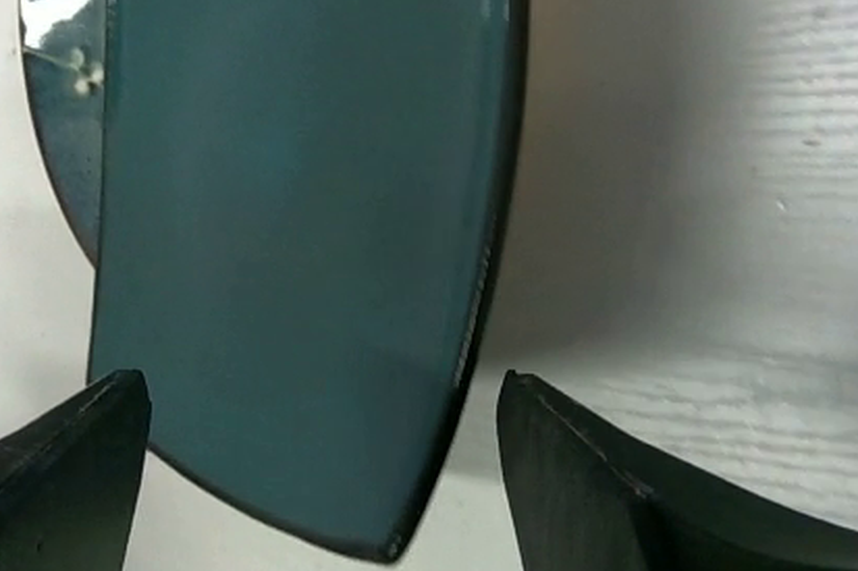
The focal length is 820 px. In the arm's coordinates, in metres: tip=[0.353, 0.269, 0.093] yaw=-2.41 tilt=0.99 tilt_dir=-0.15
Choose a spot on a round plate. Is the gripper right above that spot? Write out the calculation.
Round plate: pixel (61, 11)
Where the gripper would land: (564, 317)
Error right in the image ~ -0.185 m
Error up in the image ~ 0.095 m
Image right, in the arm's axes = (cos(yaw), sin(yaw)) = (cos(-2.41), sin(-2.41)) = (-0.744, -0.668)
Image up, in the arm's axes = (-sin(yaw), cos(yaw)) = (0.668, -0.744)
Move = error right * image right + error up * image up = -0.185 * (-0.744, -0.668) + 0.095 * (0.668, -0.744) = (0.201, 0.053) m
Target = tip + move = (0.353, 0.269) + (0.201, 0.053) = (0.554, 0.322) m
Distance to move = sqrt(0.201**2 + 0.053**2) = 0.208 m
Lined up (within 0.02 m)? 0.208 >= 0.02, so no
